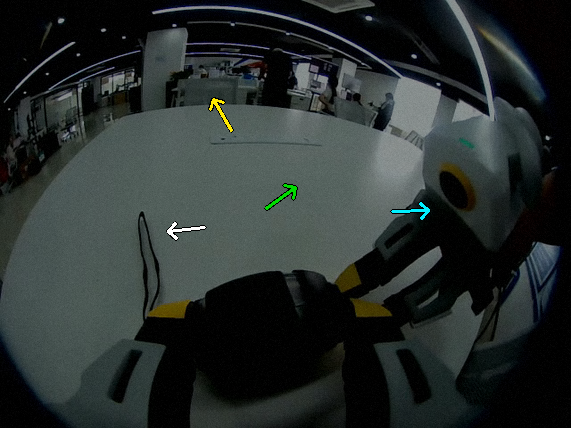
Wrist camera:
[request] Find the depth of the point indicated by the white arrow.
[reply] 186 mm
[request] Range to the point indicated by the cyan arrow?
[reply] 112 mm
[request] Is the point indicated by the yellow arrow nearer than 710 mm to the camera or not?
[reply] no
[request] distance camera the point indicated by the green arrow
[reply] 296 mm
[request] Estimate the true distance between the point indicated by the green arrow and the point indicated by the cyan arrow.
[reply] 209 mm
